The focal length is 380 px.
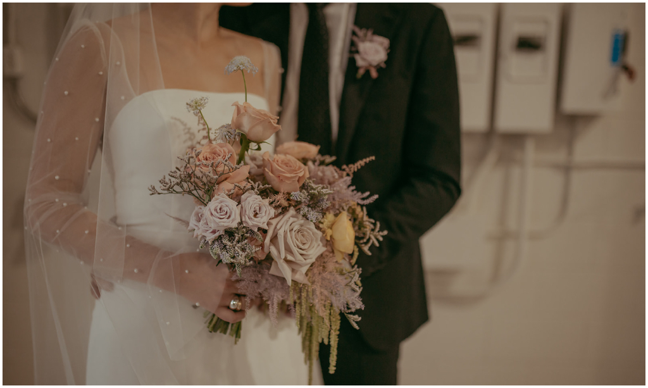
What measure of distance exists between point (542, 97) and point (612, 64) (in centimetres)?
26

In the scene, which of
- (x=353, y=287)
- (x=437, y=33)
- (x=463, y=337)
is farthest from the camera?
(x=463, y=337)

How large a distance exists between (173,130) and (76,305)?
44cm

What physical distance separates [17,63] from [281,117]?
96cm

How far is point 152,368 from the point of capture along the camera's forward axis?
803mm

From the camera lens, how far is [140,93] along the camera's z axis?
819 mm

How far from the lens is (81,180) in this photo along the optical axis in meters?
0.82

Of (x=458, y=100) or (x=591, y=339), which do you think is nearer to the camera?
(x=458, y=100)

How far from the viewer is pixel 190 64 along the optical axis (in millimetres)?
944

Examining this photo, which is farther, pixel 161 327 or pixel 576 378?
pixel 576 378

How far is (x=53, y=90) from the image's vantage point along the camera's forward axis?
0.79 metres

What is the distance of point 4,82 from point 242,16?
2.90ft

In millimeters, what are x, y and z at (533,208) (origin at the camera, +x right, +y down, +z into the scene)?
(837, 58, 1525)

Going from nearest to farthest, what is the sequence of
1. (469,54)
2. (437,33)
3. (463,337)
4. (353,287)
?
1. (353,287)
2. (437,33)
3. (469,54)
4. (463,337)

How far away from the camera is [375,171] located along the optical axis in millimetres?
1027

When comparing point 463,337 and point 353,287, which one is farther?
point 463,337

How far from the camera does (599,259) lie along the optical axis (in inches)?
60.2

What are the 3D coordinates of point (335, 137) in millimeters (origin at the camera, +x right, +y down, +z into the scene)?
(32, -156, 1056)

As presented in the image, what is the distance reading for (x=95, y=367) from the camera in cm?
84

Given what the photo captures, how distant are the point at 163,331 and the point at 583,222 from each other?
5.12 ft

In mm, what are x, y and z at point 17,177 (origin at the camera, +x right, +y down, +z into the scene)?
(-1079, -58, 1342)

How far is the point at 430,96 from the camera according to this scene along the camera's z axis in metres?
1.01

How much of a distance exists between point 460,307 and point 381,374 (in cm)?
66
